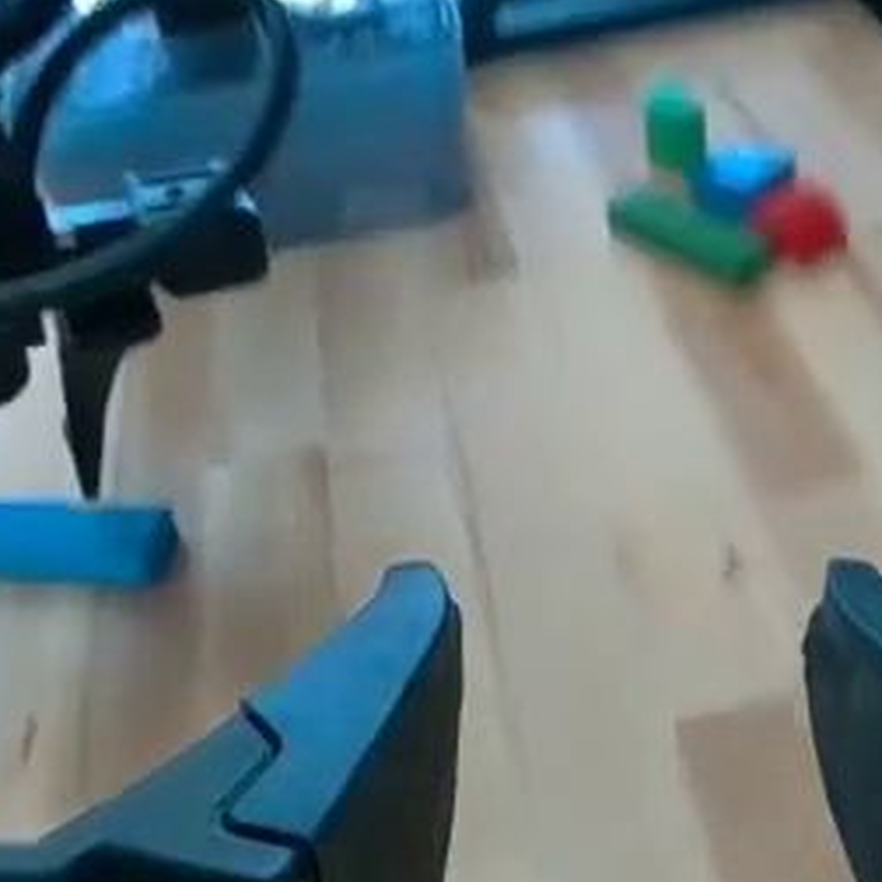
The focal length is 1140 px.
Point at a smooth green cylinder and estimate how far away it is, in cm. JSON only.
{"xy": [649, 218], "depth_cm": 47.7}
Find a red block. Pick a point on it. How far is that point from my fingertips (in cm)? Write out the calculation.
Where the fingertips would meet: at (630, 626), depth ≈ 11.0 cm
Red block: at (799, 222), depth ≈ 45.6 cm
Ahead = object depth - fingertip depth = 45.6 - 11.0 = 34.6 cm
Right of the fingertips ≈ 10.1 cm
Down from the fingertips ≈ -10.2 cm
Straight-line distance = √(ahead² + right² + down²) = √(34.6² + 10.1² + (-10.2)²) = 37.5 cm
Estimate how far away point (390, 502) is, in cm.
38.3
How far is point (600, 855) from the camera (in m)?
0.280
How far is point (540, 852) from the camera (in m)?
0.283
